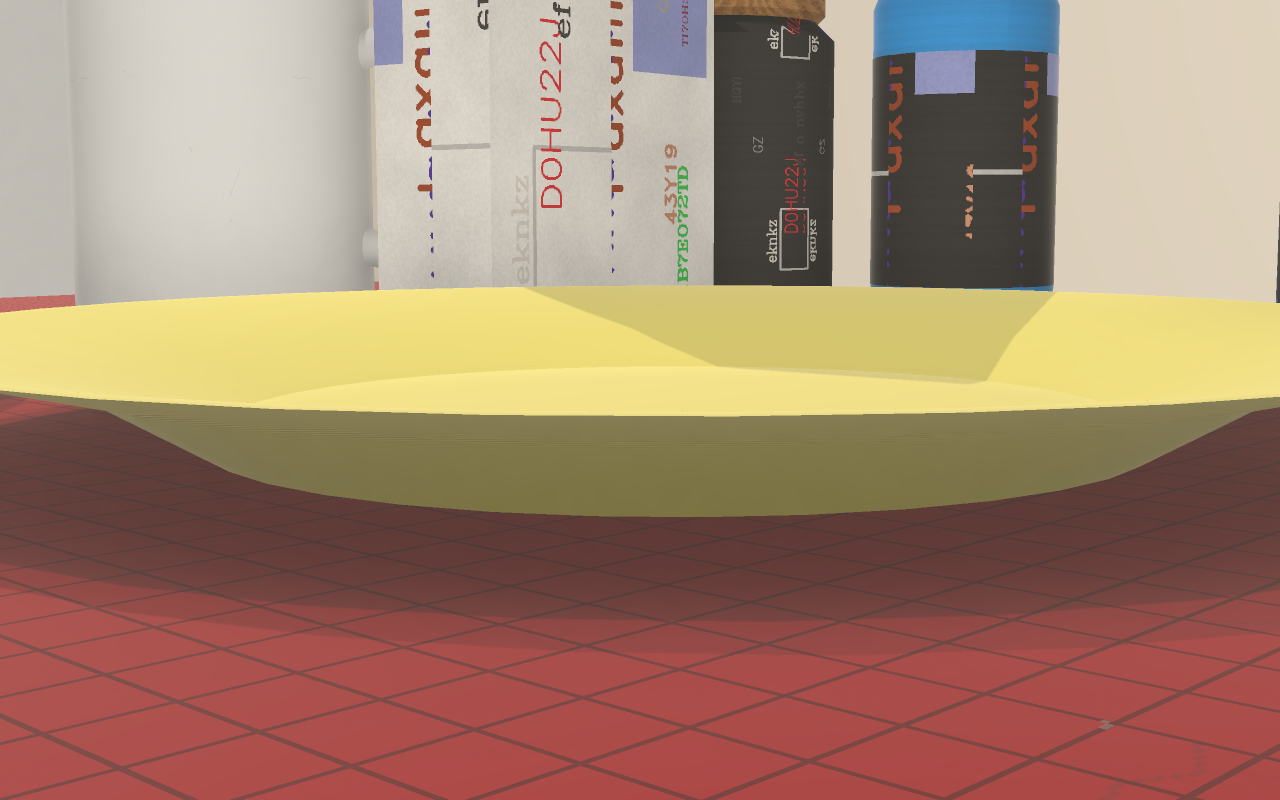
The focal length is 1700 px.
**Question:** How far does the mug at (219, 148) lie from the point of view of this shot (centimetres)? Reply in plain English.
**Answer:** The picture puts the mug at (219, 148) at a depth of 42.6 centimetres.

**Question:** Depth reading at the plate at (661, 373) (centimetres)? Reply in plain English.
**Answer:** The camera is separated from the plate at (661, 373) by 30.7 centimetres.

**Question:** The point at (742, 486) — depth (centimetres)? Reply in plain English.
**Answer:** Along the camera's viewing axis, the point at (742, 486) is 18.0 centimetres out.

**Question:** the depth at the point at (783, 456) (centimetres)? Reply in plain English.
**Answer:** Along the camera's viewing axis, the point at (783, 456) is 17.2 centimetres out.

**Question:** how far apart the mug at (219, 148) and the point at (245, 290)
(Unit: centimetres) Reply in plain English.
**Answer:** From the mug at (219, 148) to the point at (245, 290) it is 3.6 centimetres.

